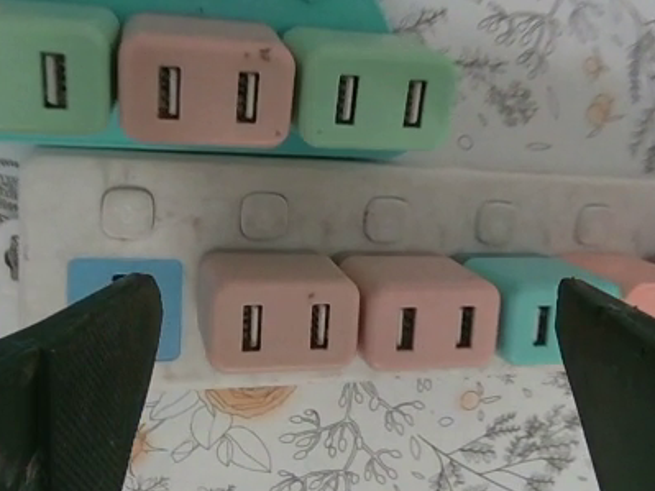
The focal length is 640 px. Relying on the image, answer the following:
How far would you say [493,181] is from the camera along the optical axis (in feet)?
0.74

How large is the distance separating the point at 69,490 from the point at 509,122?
0.684 feet

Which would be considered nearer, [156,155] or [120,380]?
[120,380]

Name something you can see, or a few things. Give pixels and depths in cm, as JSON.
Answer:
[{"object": "white socket strip", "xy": [389, 215], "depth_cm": 21.9}]

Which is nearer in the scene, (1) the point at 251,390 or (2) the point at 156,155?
(2) the point at 156,155

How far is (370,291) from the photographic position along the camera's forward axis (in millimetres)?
178

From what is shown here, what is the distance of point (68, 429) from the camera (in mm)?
107

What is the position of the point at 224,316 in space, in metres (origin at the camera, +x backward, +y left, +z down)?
(-0.167, 0.026, 0.018)

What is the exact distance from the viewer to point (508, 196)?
229 mm

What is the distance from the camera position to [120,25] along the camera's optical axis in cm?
15.9

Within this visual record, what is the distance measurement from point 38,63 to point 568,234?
186 millimetres

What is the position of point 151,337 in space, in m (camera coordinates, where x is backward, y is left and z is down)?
(-0.147, 0.039, 0.020)

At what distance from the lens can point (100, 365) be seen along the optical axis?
4.69 inches

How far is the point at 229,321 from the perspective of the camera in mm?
168

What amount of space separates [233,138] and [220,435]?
0.14 meters

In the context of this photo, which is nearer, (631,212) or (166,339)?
(166,339)

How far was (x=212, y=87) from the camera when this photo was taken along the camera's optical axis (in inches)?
5.85

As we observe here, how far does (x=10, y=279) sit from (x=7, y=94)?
0.10 metres
